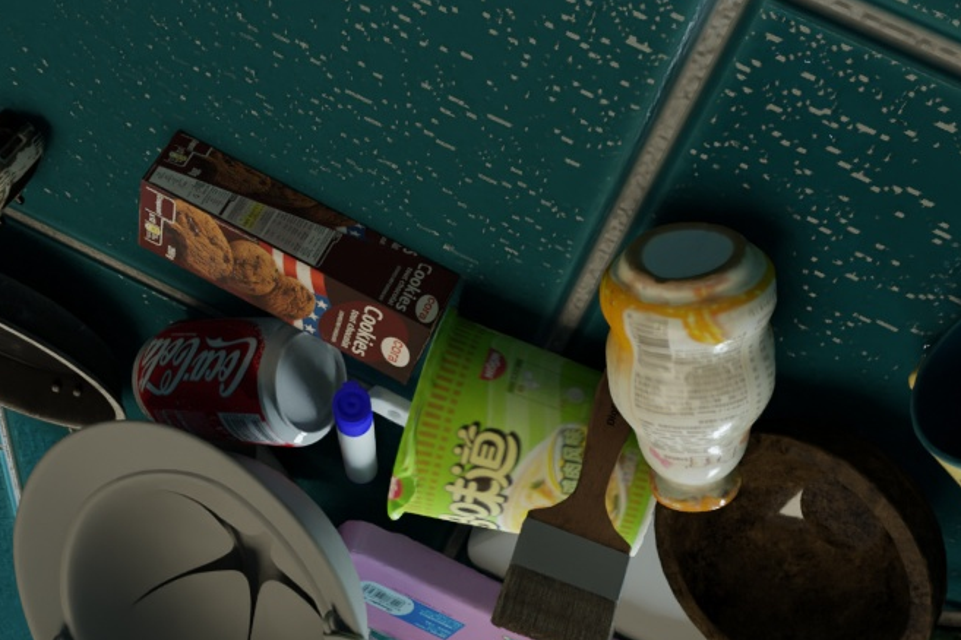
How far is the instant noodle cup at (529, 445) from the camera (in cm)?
58.8
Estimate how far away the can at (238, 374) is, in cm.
68.7
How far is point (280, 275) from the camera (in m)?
0.590
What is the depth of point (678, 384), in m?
0.470
